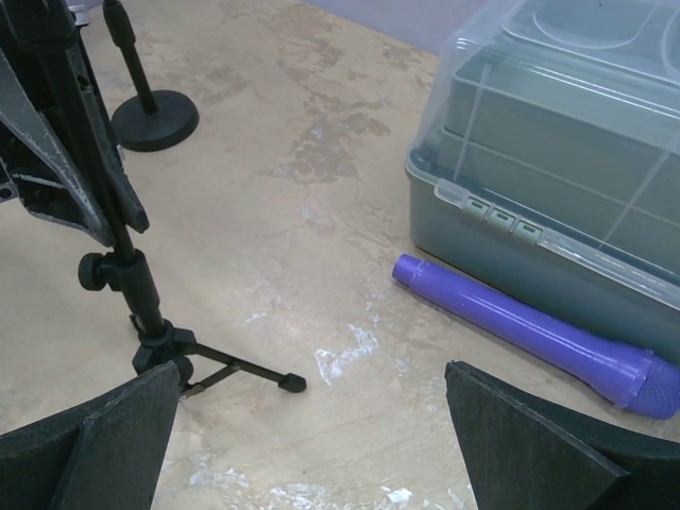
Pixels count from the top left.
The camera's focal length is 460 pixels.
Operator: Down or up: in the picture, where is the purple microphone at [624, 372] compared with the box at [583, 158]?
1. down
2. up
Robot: 1. down
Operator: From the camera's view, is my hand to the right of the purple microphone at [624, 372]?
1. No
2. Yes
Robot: 1. No
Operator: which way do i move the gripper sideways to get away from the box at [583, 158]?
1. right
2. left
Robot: 2. left
